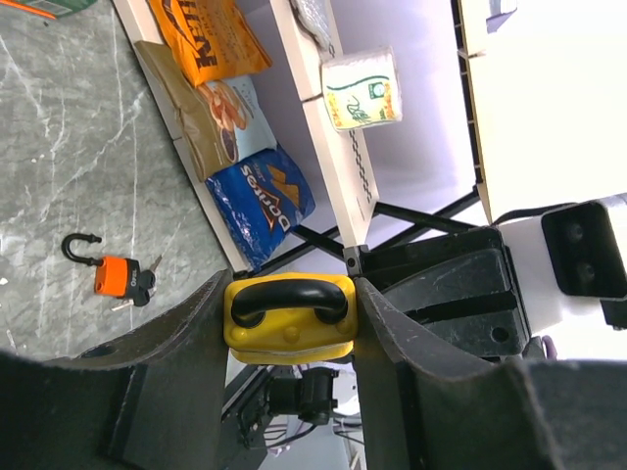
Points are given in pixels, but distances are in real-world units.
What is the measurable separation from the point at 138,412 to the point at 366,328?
0.059m

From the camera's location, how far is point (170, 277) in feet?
1.719

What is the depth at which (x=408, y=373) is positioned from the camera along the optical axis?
6.1 centimetres

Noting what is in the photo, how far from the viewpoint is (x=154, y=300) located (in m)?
0.490

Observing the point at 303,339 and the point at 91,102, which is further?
the point at 91,102

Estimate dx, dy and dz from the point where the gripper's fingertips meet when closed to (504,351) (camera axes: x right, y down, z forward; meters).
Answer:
(0.094, 0.034, 0.025)

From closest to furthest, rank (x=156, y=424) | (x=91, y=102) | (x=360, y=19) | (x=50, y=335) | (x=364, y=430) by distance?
(x=156, y=424) < (x=364, y=430) < (x=50, y=335) < (x=91, y=102) < (x=360, y=19)

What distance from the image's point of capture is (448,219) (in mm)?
617

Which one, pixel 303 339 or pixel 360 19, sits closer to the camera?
pixel 303 339

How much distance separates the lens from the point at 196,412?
0.298 ft

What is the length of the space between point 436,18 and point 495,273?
2.318ft

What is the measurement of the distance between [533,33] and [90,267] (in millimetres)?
791

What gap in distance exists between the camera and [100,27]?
474 mm

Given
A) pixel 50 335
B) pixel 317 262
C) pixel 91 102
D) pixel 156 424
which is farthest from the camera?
pixel 317 262

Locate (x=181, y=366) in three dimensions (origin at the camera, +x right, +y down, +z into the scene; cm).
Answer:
(-2.7, 2.7, 8.0)

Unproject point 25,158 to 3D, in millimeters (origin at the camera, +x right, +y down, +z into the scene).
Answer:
(-278, -77, 368)

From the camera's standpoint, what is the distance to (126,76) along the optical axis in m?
0.503

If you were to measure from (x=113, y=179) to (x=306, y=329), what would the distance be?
420mm

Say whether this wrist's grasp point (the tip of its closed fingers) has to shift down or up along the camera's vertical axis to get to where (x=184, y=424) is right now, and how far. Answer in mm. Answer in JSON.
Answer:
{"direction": "down", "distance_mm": 23}

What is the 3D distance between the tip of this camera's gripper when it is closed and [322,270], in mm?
780

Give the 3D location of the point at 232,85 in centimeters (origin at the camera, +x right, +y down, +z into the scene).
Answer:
(-13.5, -25.8, 64.8)

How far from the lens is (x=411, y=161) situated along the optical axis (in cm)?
79.7

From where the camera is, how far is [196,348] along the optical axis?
3.53 inches

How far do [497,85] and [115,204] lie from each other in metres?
0.682

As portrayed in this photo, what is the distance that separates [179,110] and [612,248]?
0.504 m

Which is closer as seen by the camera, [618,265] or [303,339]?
[303,339]

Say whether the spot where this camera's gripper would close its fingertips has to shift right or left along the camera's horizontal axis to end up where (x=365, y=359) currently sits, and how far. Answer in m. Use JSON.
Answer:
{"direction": "right", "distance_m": 0.020}
